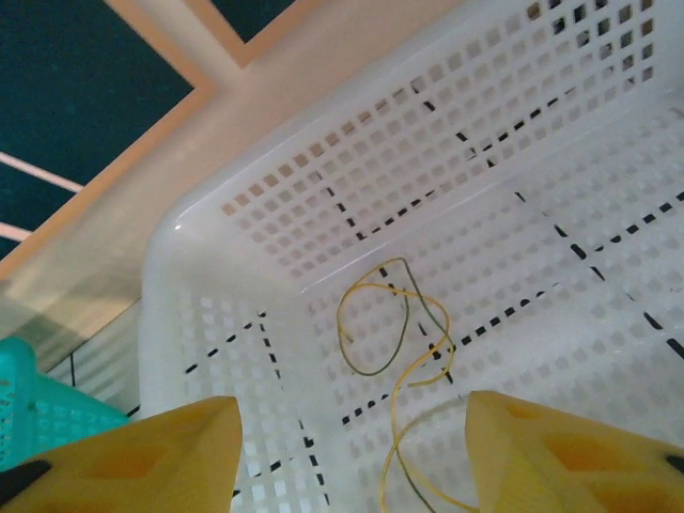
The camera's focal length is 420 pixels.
how far forward must the claw go to be level with the white basket seen at column 552, row 261
Give it in metres. Answer: 0.145 m
In this image, is the teal basket seen at column 46, row 414 less than 0.2 m from the tips of the fingers? Write 1 for yes and 0 for no. Answer: 0
Which way is the white basket seen at column 552, row 261 from the fingertips, left or right, and how far in metres? Answer: right 0.116 m
